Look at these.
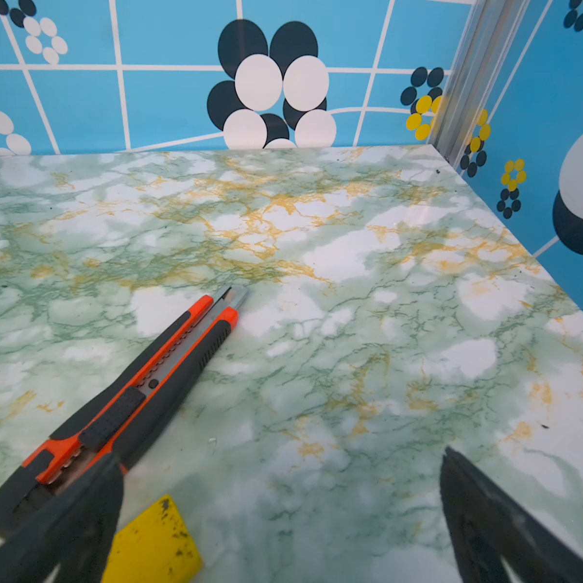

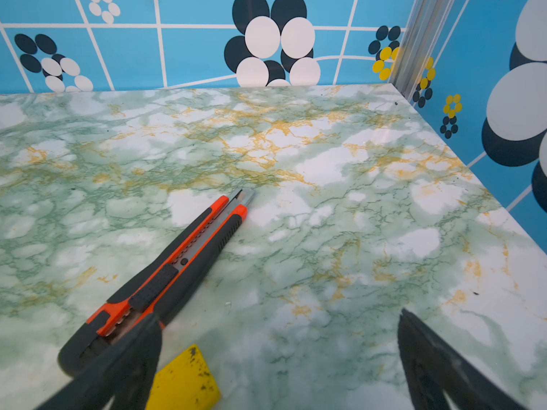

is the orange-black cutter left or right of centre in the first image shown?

Left

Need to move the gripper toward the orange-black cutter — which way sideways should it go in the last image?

Left

